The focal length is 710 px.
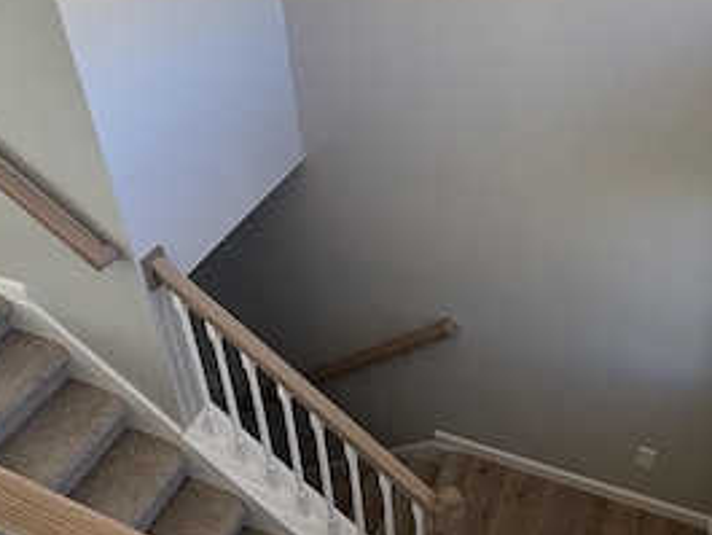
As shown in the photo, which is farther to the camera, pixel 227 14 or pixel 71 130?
pixel 227 14

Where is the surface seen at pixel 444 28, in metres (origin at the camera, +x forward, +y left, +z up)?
(2.45, -0.32, 0.87)

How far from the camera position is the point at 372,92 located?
2.75 m

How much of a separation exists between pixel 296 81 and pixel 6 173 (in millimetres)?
1176

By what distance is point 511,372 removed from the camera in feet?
11.0

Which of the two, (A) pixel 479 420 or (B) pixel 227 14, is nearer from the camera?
(B) pixel 227 14

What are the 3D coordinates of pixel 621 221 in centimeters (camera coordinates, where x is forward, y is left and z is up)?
(264, -100, 19)

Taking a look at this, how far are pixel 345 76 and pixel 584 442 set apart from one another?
6.63 feet

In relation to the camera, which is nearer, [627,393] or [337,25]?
[337,25]

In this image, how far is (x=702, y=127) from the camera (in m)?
2.31

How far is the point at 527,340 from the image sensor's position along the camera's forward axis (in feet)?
10.5

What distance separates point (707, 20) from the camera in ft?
6.88

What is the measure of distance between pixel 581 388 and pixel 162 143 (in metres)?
2.10

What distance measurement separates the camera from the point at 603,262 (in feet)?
9.13

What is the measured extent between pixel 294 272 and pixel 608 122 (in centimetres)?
177

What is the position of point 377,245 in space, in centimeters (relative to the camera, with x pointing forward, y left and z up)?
(326, -10, 13)

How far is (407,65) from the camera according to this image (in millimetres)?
2612

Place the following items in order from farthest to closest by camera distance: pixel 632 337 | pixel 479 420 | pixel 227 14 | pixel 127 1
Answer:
pixel 479 420 > pixel 632 337 > pixel 227 14 > pixel 127 1

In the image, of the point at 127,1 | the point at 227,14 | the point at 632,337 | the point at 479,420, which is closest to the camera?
the point at 127,1

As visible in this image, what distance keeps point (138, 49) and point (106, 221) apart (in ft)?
1.76

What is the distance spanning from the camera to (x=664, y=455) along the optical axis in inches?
128

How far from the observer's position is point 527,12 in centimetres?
230

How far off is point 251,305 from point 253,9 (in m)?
1.83
